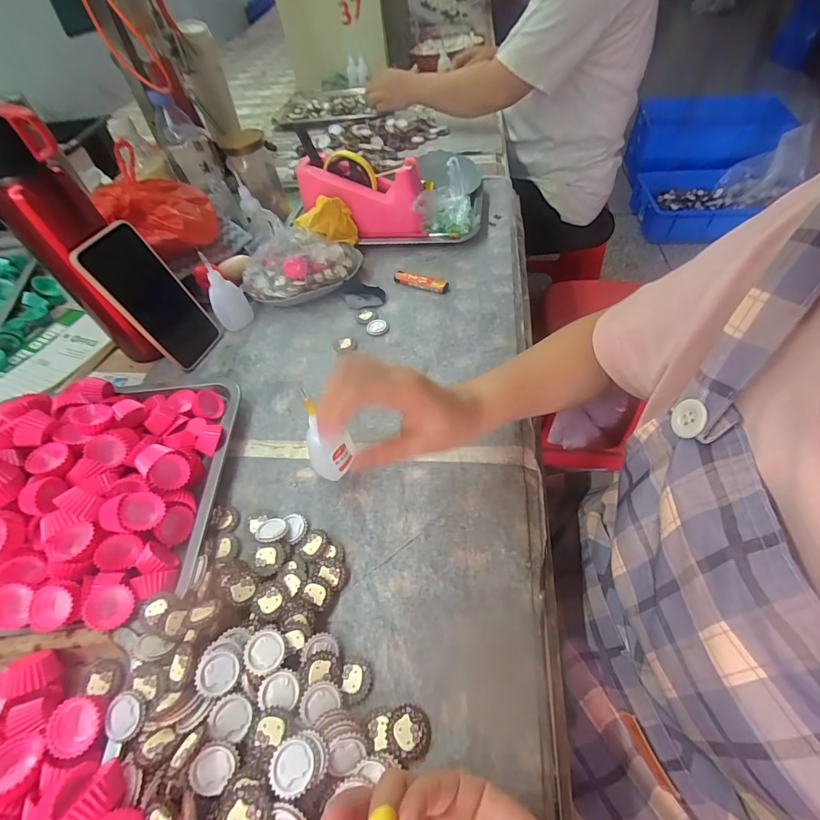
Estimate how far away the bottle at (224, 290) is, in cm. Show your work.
Edge pixels: (199, 252), (243, 328)
True size: about 11.4 cm
Size in pixels = sqrt((243 - 199)^2 + (328 - 252)^2) = 88 px
Focal length: about 400 px
Distance = focal length * true size / size in pixels = 400 * 11.4 / 88 = 51.8 cm
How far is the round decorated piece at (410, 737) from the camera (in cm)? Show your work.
Edge pixels: (409, 704), (409, 762)
True size: about 3.9 cm
Size in pixels = 762 - 704 = 58 px
Distance = focal length * true size / size in pixels = 400 * 3.9 / 58 = 26.9 cm
